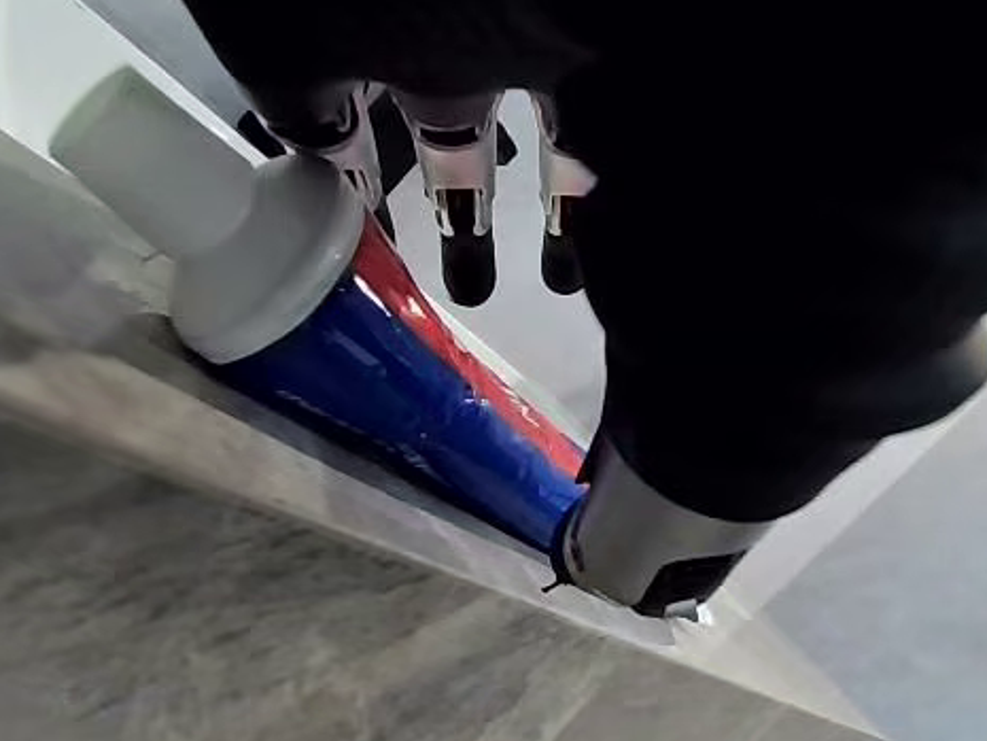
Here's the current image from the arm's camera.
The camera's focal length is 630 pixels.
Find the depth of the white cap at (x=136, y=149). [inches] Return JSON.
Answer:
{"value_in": 3.5}
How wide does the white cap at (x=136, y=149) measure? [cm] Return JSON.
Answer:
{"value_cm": 1.7}
